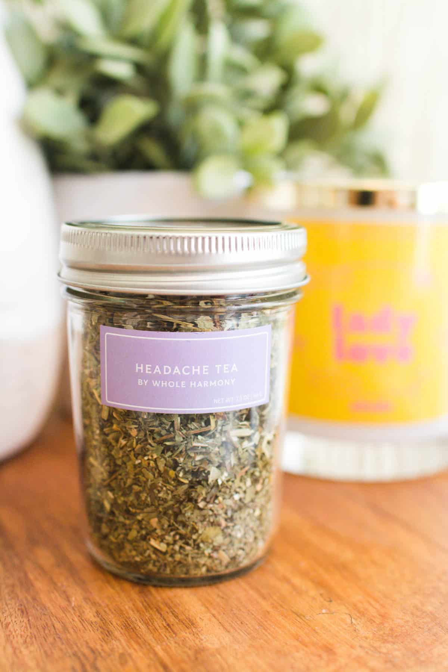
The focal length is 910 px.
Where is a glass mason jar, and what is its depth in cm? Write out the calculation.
Pixel: (180, 389)
Edge pixels: (178, 583), (180, 220)
Span in pixels = sqrt((180 - 178)^2 + (583 - 220)^2) = 363 px
Real span ≈ 10.7 cm
Depth = focal length * real span / span in pixels = 910 * 10.7 / 363 = 26.8 cm
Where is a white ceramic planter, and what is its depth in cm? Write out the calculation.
Pixel: (137, 196)
Edge pixels: (55, 192), (246, 201)
Span in pixels = sqrt((246 - 55)^2 + (201 - 192)^2) = 191 px
Real span ≈ 7.9 cm
Depth = focal length * real span / span in pixels = 910 * 7.9 / 191 = 37.6 cm
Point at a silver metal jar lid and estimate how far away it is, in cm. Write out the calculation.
Pixel: (182, 257)
Edge pixels: (61, 255), (301, 257)
Span in pixels = sqrt((301 - 61)^2 + (257 - 255)^2) = 240 px
Real span ≈ 6.8 cm
Depth = focal length * real span / span in pixels = 910 * 6.8 / 240 = 25.8 cm
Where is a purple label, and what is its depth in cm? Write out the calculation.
Pixel: (185, 369)
Edge pixels: (102, 369), (268, 369)
Span in pixels = 268 - 102 = 166 px
Real span ≈ 4.8 cm
Depth = focal length * real span / span in pixels = 910 * 4.8 / 166 = 26.3 cm
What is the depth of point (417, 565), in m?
0.297
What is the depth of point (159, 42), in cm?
34.9
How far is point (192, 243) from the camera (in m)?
0.254
